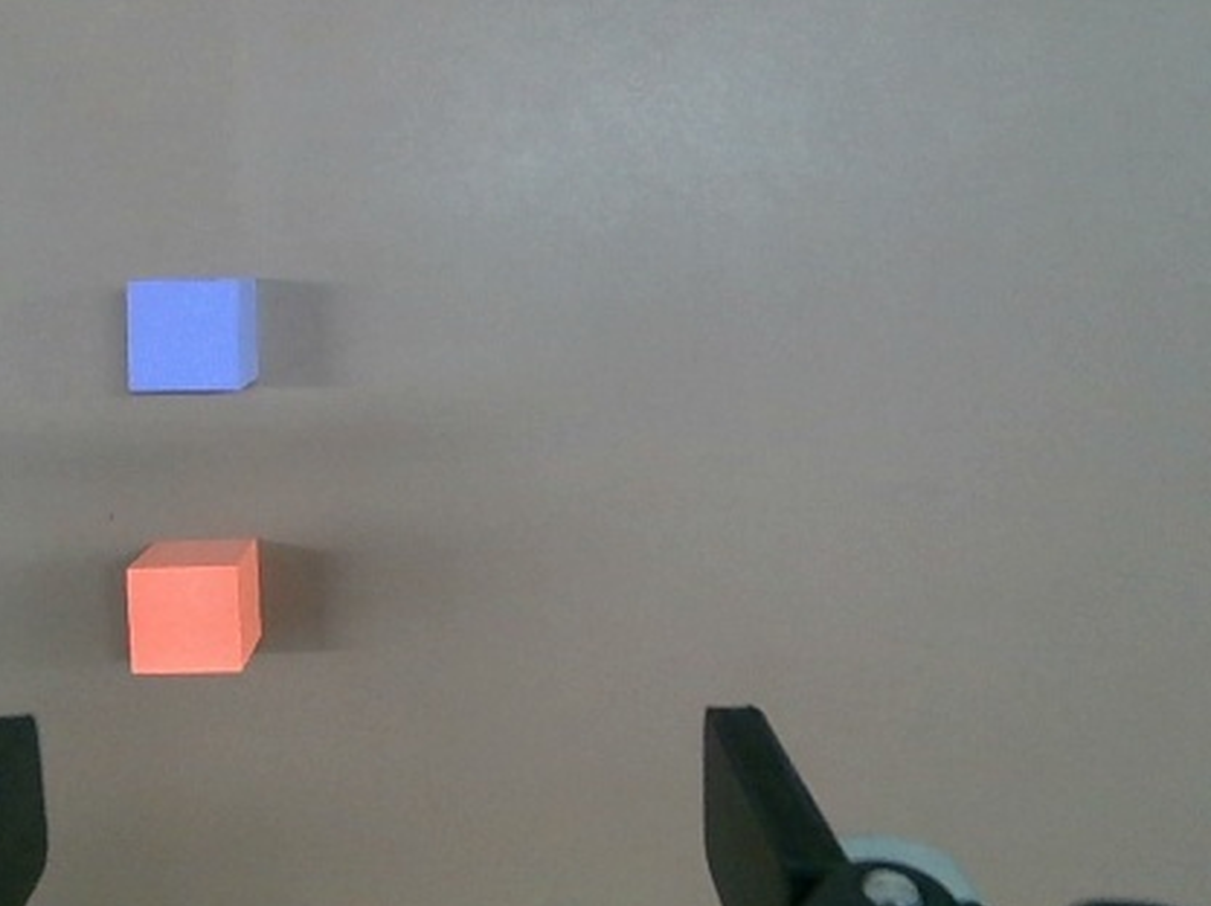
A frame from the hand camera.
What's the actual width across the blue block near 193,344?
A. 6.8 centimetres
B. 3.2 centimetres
A.

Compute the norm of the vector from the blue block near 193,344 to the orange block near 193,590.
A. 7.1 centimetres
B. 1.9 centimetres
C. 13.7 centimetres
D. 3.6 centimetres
C.

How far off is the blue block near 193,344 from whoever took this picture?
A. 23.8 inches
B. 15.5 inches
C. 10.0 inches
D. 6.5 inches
A.

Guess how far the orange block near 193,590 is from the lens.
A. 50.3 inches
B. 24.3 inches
B.

